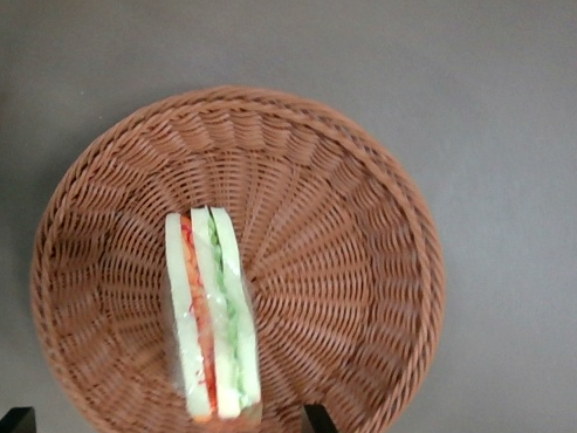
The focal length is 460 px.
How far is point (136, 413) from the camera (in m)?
0.37
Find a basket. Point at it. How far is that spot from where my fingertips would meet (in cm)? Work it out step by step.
Where the fingertips would meet: at (193, 408), depth ≈ 16.3 cm
Basket: at (342, 256), depth ≈ 34.9 cm
Forward = object depth - fingertip depth = 34.9 - 16.3 = 18.6 cm
Right of the fingertips ≈ 10.1 cm
Down from the fingertips ≈ -5.7 cm
Straight-line distance = √(forward² + right² + down²) = √(18.6² + 10.1² + (-5.7)²) = 21.9 cm
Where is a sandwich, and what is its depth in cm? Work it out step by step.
Pixel: (214, 324)
Edges: (174, 319), (251, 312)
Span in the image = √((251 - 174)² + (319 - 312)²) = 77 px
Actual span ≈ 4.9 cm
Distance = focal length · actual span / span in the image = 460 · 4.9 / 77 = 29.3 cm
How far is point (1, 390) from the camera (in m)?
0.41
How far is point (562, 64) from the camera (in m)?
0.33
